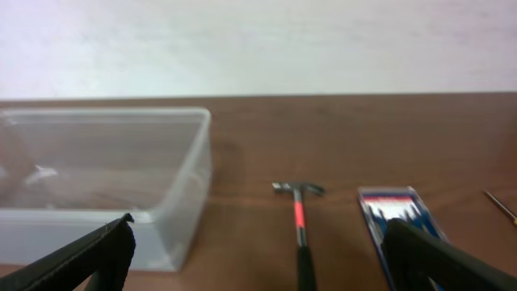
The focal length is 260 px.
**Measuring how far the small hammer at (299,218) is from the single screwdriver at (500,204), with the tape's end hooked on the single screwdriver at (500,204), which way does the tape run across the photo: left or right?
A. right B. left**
B

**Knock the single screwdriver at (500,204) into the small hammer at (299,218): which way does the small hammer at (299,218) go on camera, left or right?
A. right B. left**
B

